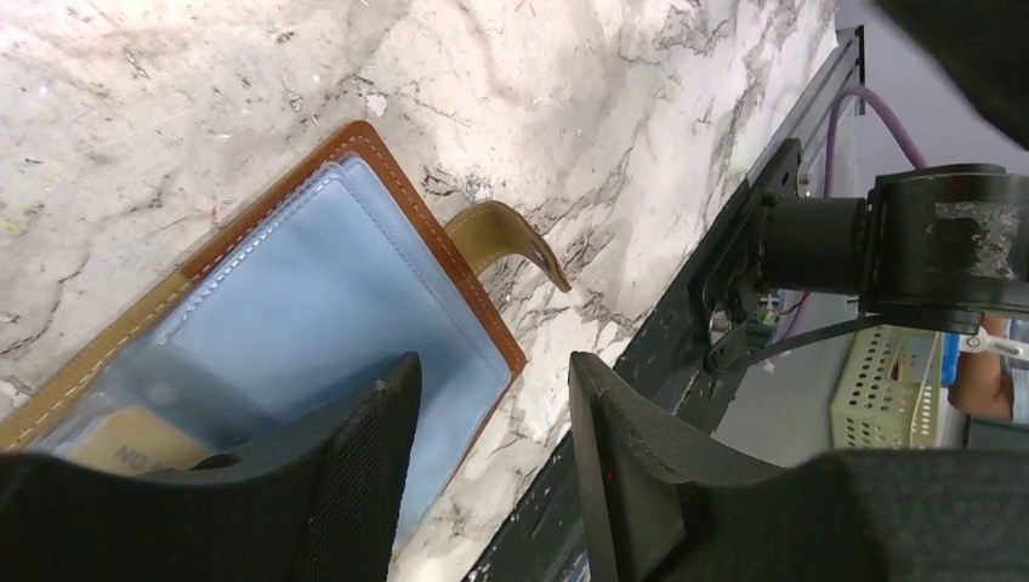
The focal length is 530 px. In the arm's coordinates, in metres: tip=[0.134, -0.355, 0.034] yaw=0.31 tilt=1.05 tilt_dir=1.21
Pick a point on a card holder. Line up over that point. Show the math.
Card holder: pixel (330, 285)
Spot straight below the gripper: (456, 354)
Gap right in the picture: about -0.041 m
Gap up in the picture: about 0.025 m
Picture right, in the arm's axes = (cos(yaw), sin(yaw)) = (cos(0.31), sin(0.31)) = (0.952, 0.305)
Picture up, in the arm's axes = (-sin(yaw), cos(yaw)) = (-0.305, 0.952)
Move = gap right * picture right + gap up * picture up = -0.041 * (0.952, 0.305) + 0.025 * (-0.305, 0.952) = (-0.047, 0.011) m
Target = tip + move = (0.134, -0.355) + (-0.047, 0.011) = (0.087, -0.344) m
Length of the move = sqrt((-0.047)^2 + 0.011^2) = 0.048 m
Already lined up (within 0.02 m)? 0.048 >= 0.02, so no
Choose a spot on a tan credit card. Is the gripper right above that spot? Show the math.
Tan credit card: pixel (134, 445)
Spot straight below the gripper: (456, 354)
Gap right in the picture: about -0.082 m
Gap up in the picture: about -0.003 m
Picture right, in the arm's axes = (cos(yaw), sin(yaw)) = (cos(0.31), sin(0.31)) = (0.952, 0.305)
Picture up, in the arm's axes = (-sin(yaw), cos(yaw)) = (-0.305, 0.952)
Move = gap right * picture right + gap up * picture up = -0.082 * (0.952, 0.305) + (-0.003) * (-0.305, 0.952) = (-0.077, -0.028) m
Target = tip + move = (0.134, -0.355) + (-0.077, -0.028) = (0.057, -0.383) m
Length of the move = sqrt((-0.077)^2 + (-0.028)^2) = 0.082 m
Lined up (within 0.02 m)? 0.082 >= 0.02, so no
